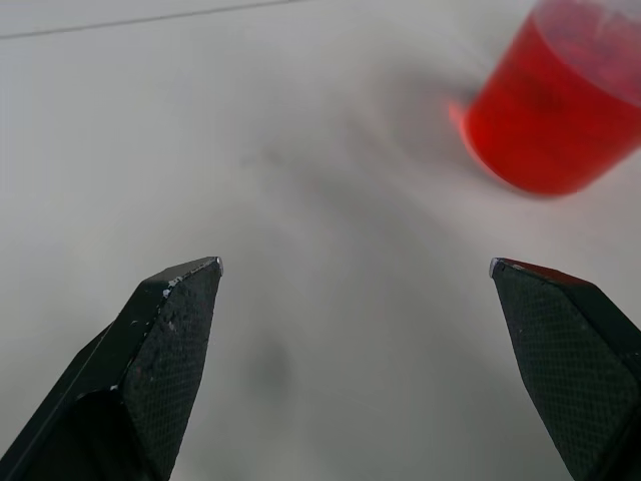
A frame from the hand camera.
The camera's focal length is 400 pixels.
(1) How far away does the spot at <385, 121> sit from the point where this was shot?
[A] 141 mm [B] 222 mm
Solution: B
(2) Please give distance of the spot at <575, 80> from the spot at <385, 121>.
[A] 193 mm [B] 91 mm
Solution: B
(3) How far from the camera would you say the spot at <511, 274> is?
[A] 907 mm [B] 89 mm [C] 419 mm [D] 193 mm
Solution: B
(4) Depth ordering question: the spot at <544, 364> in front of the spot at <575, 80> relative to the camera?
[A] No [B] Yes
Solution: B
(5) What's the camera's distance to the spot at <511, 286>?
[A] 51 mm [B] 90 mm
Solution: B
(6) What is the direct line distance between the spot at <511, 274> and the spot at <584, 438>?
[A] 18 mm [B] 9 mm [C] 35 mm
Solution: C
(7) dist the spot at <544, 364> to the spot at <567, 312>?
Solution: 14 mm
